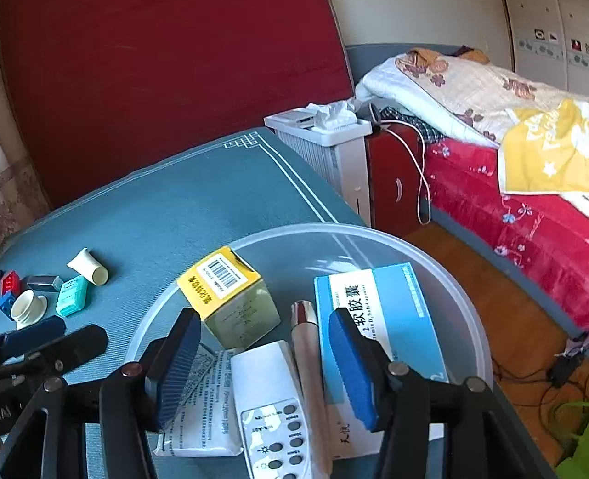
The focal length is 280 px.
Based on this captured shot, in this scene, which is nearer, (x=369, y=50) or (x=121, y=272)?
(x=121, y=272)

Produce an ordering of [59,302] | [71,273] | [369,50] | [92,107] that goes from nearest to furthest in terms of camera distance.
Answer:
[59,302]
[71,273]
[92,107]
[369,50]

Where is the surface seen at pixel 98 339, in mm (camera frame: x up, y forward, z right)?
(-55, 120, -106)

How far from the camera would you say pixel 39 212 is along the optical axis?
0.88 metres

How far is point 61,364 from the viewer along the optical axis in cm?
9.0

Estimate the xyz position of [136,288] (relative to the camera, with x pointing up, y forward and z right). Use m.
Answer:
(-0.051, 0.257, -0.162)

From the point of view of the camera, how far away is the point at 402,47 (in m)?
1.56

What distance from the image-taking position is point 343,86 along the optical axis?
1.43m

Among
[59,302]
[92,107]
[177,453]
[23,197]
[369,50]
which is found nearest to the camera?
[177,453]

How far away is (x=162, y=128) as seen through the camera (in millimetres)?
1112

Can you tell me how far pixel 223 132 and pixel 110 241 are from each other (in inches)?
41.01

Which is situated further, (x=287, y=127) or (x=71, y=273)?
(x=287, y=127)

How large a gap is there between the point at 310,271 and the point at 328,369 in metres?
0.10

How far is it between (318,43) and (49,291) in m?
1.56

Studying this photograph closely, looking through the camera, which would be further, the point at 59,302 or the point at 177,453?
the point at 59,302

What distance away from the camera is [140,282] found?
0.26 m

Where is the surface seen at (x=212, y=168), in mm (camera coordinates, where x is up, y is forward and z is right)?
(124, 463, -139)

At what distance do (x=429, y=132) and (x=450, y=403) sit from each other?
4.390 ft

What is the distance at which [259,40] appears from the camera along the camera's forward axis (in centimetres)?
112.5

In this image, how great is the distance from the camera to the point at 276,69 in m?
1.22

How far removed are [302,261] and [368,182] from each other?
0.87 m

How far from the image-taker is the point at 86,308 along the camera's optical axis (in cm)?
24.3

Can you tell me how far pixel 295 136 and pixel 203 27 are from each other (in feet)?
2.32
